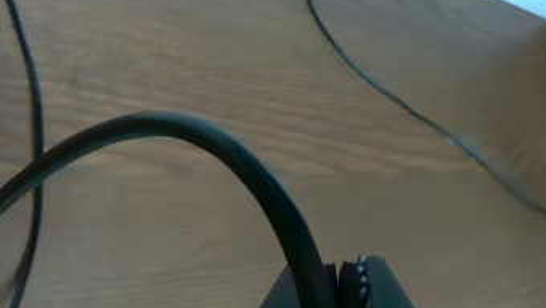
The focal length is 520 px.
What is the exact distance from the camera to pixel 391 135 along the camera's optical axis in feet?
1.966

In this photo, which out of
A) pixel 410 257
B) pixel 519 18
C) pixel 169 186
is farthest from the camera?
pixel 519 18

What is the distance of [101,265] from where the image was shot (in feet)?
1.221

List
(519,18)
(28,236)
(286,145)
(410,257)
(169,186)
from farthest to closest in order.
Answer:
1. (519,18)
2. (410,257)
3. (286,145)
4. (169,186)
5. (28,236)

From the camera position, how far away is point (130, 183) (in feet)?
1.319

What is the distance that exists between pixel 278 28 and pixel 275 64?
4.9cm

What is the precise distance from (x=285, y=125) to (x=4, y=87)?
0.776ft

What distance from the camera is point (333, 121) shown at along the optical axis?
1.807ft

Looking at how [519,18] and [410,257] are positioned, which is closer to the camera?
[410,257]

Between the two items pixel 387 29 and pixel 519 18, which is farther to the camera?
pixel 519 18

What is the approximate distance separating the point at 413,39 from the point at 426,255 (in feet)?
1.009

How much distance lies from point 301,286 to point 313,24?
0.534 metres

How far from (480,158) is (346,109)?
249 mm

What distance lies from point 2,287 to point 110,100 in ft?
0.483

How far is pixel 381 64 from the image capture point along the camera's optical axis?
63.8 centimetres

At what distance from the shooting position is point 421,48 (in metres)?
0.708

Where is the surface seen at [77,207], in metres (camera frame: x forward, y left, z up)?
(0.375, 0.130, -0.035)

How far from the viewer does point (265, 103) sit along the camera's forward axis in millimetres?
505

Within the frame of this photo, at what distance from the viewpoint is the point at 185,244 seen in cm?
41.0

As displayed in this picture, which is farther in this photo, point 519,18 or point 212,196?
point 519,18

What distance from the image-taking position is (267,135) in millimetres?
492

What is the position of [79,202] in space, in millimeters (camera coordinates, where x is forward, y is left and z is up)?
(377, 129, -32)

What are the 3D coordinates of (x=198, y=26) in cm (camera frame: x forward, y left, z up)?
(48.8, 6.8, 11.9)
